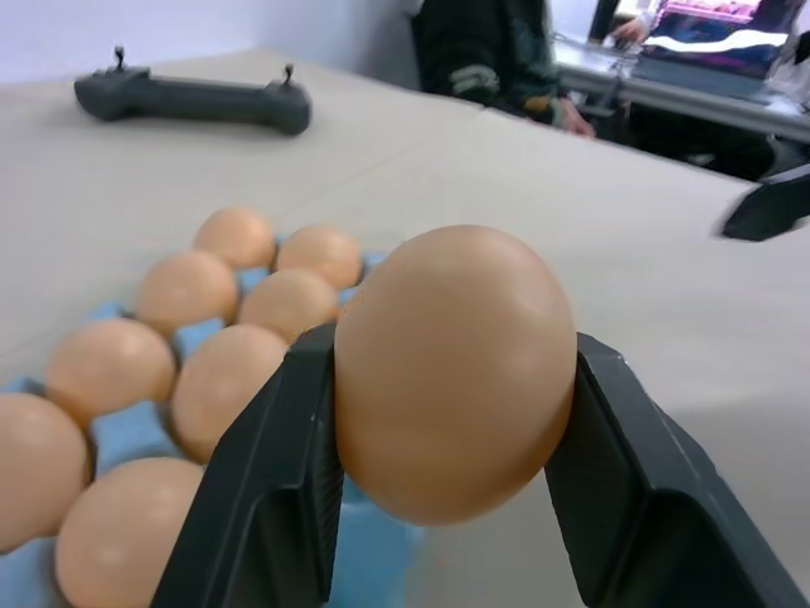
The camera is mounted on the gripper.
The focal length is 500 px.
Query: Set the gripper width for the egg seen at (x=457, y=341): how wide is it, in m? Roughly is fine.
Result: 0.04 m
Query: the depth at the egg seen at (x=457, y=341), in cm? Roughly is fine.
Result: 7 cm
